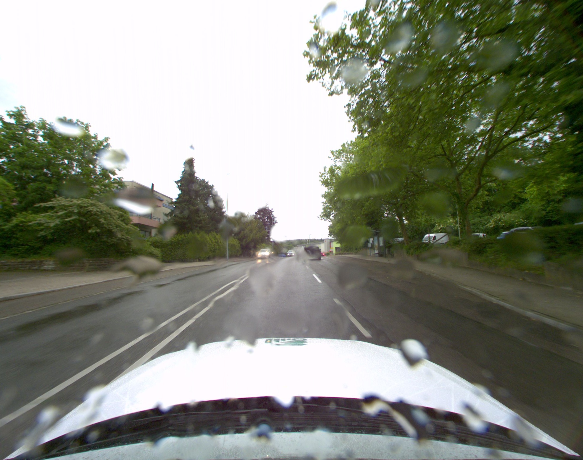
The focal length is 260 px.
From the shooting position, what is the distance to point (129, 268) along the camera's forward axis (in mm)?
15938

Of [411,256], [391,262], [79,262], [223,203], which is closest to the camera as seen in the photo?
[79,262]

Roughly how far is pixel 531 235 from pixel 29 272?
2154cm

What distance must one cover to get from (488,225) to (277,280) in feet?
154

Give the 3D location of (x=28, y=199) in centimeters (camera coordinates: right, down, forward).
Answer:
(-1619, -182, 1514)

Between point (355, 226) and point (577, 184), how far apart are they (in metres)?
30.4

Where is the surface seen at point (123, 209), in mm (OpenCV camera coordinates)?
(-11618, -1411, 17253)

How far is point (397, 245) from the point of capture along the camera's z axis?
24.3m

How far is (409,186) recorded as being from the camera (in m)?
21.0

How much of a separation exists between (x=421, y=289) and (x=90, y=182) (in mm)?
20403

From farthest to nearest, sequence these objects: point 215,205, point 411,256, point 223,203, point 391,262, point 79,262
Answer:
point 223,203 > point 215,205 > point 411,256 > point 391,262 > point 79,262

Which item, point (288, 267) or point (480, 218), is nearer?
point (288, 267)

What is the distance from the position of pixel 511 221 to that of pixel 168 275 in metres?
47.5

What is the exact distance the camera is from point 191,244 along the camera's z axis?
2545 cm

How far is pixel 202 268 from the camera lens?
54.3ft

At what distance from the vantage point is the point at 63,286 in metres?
8.64

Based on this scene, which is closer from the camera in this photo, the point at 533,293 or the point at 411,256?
the point at 533,293

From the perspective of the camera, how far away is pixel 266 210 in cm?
7128

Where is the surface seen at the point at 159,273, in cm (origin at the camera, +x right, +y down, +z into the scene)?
(-713, 235, 1341)

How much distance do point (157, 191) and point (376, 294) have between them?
124 feet

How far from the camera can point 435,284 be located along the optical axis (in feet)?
30.9

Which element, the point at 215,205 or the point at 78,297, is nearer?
the point at 78,297

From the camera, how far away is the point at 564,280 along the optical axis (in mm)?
7209
